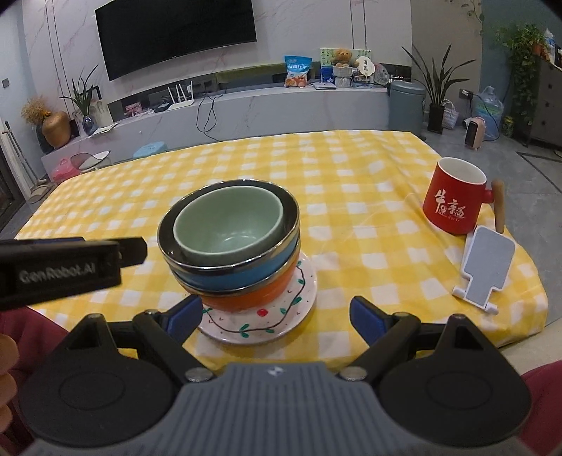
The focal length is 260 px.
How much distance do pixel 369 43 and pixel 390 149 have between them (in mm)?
1659

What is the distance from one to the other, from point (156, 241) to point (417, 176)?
506mm

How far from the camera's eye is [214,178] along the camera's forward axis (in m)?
0.538

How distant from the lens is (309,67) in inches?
65.75

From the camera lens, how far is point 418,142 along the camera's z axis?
60.3cm

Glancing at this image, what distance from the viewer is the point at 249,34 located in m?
1.451

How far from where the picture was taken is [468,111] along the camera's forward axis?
176.2 cm

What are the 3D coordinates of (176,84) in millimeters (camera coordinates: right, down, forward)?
(-805, -1209, 1733)

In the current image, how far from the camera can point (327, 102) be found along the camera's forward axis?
65.47 inches

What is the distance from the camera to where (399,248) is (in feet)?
1.106

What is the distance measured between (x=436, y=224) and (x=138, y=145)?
2.128 metres

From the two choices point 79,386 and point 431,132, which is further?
point 431,132

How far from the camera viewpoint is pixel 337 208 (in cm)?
41.9

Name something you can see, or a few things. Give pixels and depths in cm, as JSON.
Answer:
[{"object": "white phone stand", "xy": [487, 270], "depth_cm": 24.7}, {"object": "white painted plate", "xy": [281, 316], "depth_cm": 26.7}, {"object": "pale green bowl", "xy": [228, 223], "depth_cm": 26.0}, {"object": "red mug", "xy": [455, 196], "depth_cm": 30.3}, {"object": "blue bowl", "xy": [242, 275], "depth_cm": 19.7}, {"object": "orange bowl", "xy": [253, 298], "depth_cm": 21.8}]

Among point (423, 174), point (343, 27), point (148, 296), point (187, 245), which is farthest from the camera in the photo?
point (343, 27)

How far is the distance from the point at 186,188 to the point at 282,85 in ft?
5.474

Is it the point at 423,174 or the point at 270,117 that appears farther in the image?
the point at 270,117

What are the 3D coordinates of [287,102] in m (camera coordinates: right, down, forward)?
(0.068, -0.939, 1.673)
